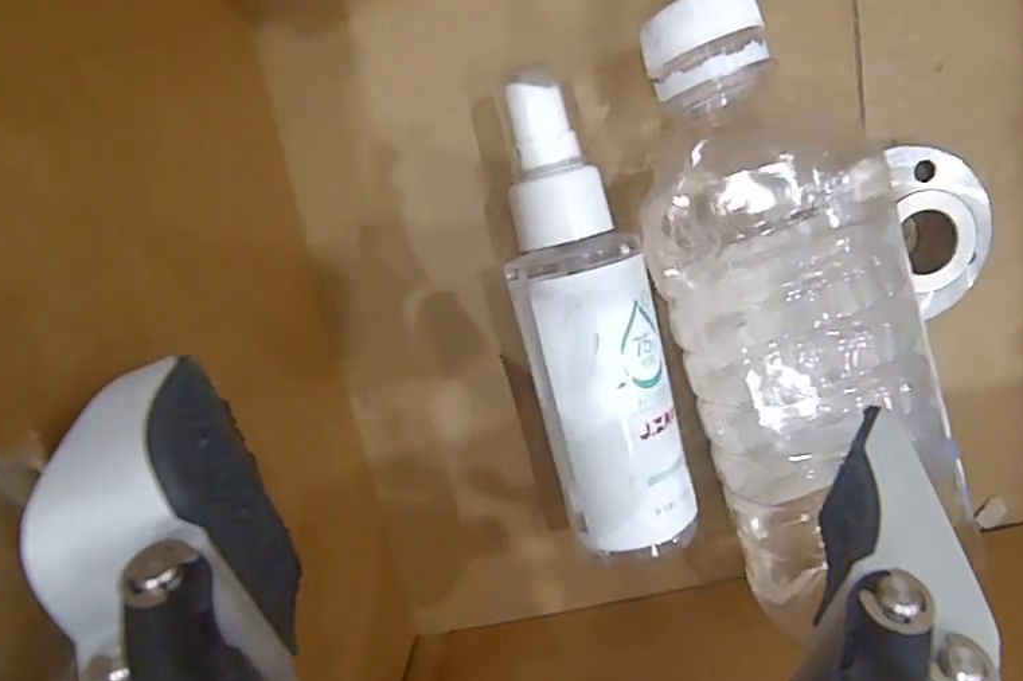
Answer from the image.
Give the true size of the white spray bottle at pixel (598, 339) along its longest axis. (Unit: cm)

13.5 centimetres.

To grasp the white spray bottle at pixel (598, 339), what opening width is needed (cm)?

3.7 centimetres.

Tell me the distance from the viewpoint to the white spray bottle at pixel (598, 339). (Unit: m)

0.169 metres.

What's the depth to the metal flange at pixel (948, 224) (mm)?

187 millimetres.

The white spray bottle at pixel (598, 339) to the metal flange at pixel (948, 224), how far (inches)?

4.5 inches.

